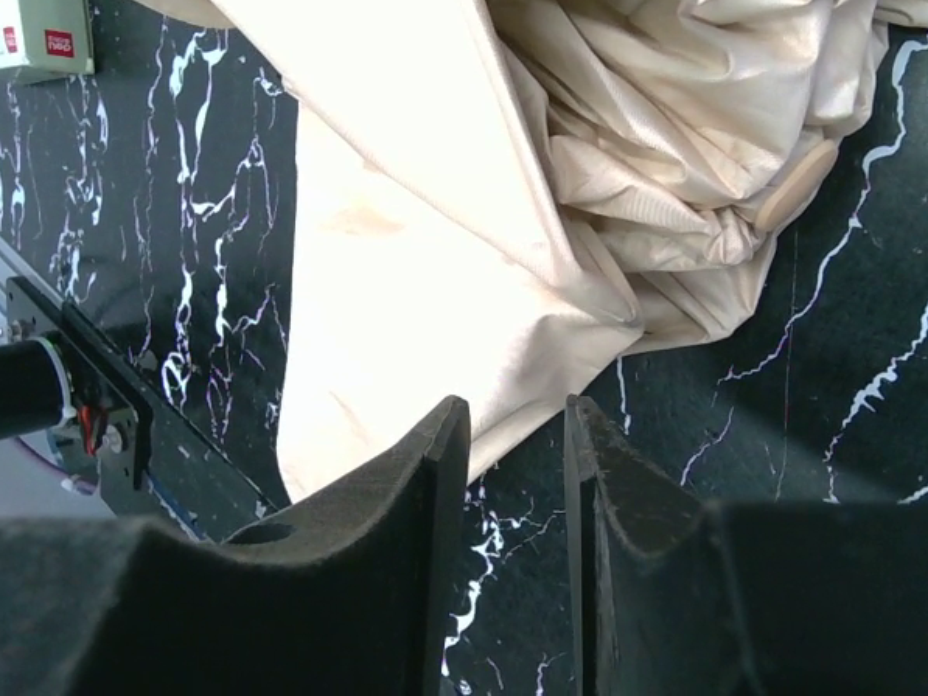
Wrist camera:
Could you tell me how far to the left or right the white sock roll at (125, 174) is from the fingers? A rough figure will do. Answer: I can't answer that: there isn't a white sock roll in the photo.
